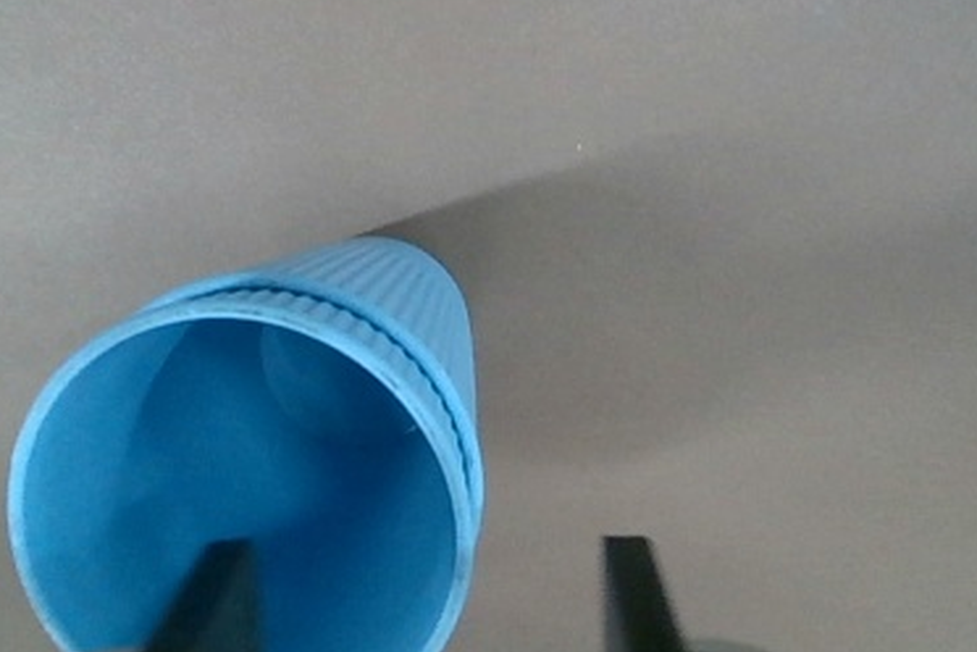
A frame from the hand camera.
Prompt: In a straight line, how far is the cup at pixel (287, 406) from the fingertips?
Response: 12.2 centimeters from the fingertips.

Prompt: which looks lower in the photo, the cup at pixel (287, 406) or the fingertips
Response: The fingertips are lower in the photo.

